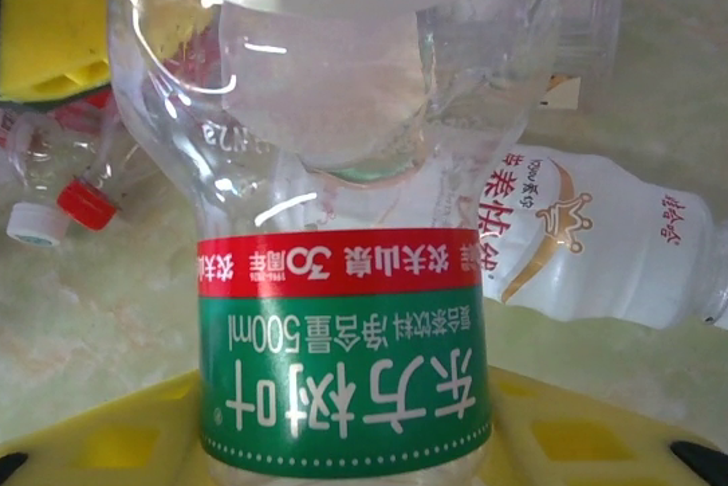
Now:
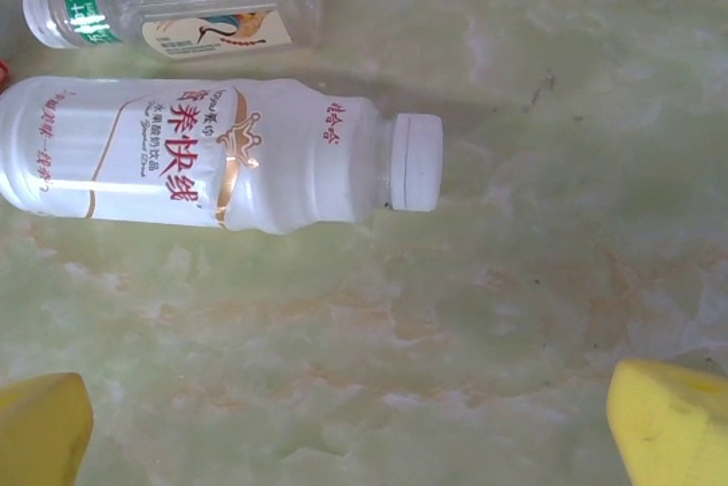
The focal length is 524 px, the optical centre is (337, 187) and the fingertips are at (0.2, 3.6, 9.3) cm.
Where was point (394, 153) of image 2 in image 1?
out of view
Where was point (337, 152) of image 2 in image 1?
[677, 254]
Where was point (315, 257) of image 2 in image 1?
[578, 350]
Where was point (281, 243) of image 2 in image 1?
[545, 327]
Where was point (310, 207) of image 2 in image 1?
[620, 303]
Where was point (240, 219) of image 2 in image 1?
[531, 298]
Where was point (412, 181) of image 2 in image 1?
out of view
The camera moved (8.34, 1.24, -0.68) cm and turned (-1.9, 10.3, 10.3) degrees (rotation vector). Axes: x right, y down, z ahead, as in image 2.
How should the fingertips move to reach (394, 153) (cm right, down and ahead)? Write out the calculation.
Same point in image 1: out of view, so can't triangulate
Estimated depth ≈ 20.1 cm
Right of the camera = (x - centre x) × depth / focal length = (394 - 337) × 20.1 / 524 = 2.2 cm
Down from the camera = (y - centre y) × depth / focal length = (153 - 187) × 20.1 / 524 = -1.3 cm
From the fingertips = (right, down, depth) - fingertips = (2.2, -1.3, 20.1) - (0.2, 3.6, 9.3) = (2.0, -4.9, 10.8) cm
Between the fingers? no
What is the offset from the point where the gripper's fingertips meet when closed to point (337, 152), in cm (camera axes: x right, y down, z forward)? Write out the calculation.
Same point in image 1: (677, 254)
Lens distortion: small
Without the rotation = (677, 254) rotated by (1.9, -10.3, -10.3) degrees = (560, 183)
Disparity in x = 560 - 337 = 223 px
Pixels from centre = 560 - 337 = 223 px
Depth = (focal length × move right - pixels from centre × move ahead) / disparity = (524 × 8.34 - 223 × (-0.68)) / 223 = (4370.16 - (-151.64)) / 223 = 4521.8 / 223 = 20.3 cm
Right of the camera = (x - centre x) × depth / focal length = (337 - 337) × 20.3 / 524 = 0.0 cm
Down from the camera = (y - centre y) × depth / focal length = (152 - 187) × 20.3 / 524 = -1.4 cm
From the fingertips = (right, down, depth) - fingertips = (0.0, -1.4, 20.3) - (0.2, 3.6, 9.3) = (-0.2, -5.0, 11.0) cm
Between the fingers? no
